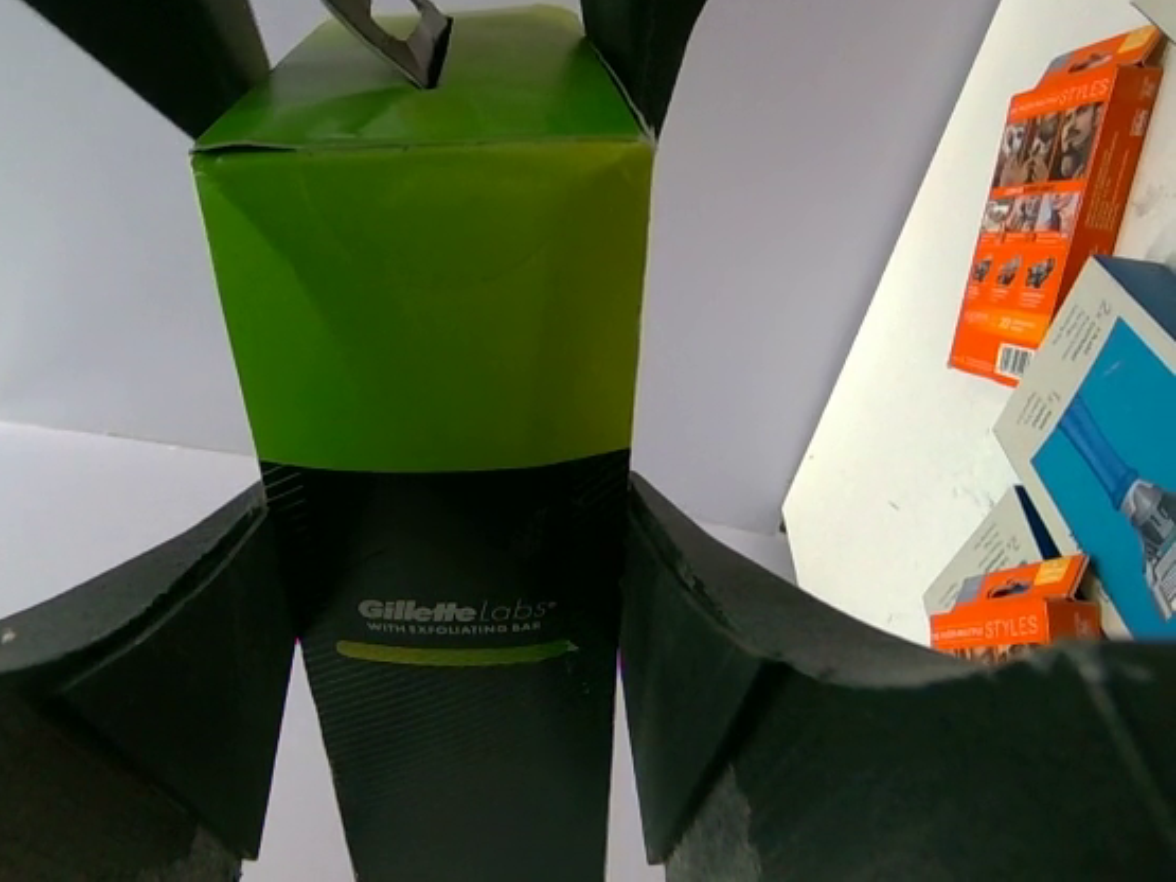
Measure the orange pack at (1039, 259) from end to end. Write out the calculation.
Real size ≈ 19.6 cm
Opposite edges: (1006, 383), (1098, 43)
Size in the image = √((1098 - 1006)² + (383 - 43)²) = 352 px
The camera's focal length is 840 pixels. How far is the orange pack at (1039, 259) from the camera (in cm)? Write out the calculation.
Depth = focal length × real size / size in the image = 840 × 19.6 / 352 = 46.8 cm
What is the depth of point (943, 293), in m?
0.615
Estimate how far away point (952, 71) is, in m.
0.631
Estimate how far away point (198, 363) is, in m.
0.878
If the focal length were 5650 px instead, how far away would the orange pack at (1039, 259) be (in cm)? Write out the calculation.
Depth = focal length × real size / size in the image = 5650 × 19.6 / 352 = 314.6 cm
